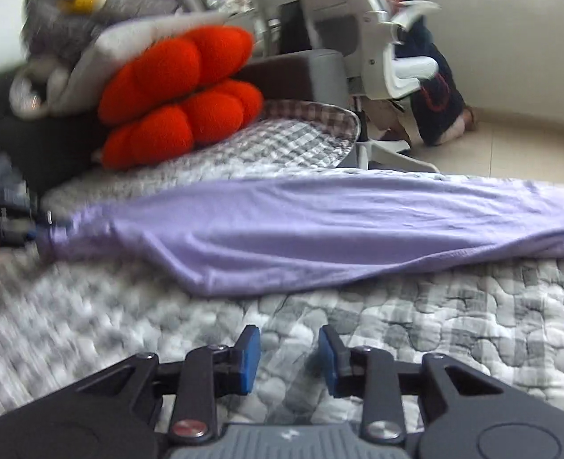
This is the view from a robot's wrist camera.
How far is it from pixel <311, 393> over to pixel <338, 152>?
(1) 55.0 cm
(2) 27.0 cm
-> 1
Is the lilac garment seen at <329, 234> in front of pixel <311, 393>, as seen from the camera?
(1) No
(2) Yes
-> 1
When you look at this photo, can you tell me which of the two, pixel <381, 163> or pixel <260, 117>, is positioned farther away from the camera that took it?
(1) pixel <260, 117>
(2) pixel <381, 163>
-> 2
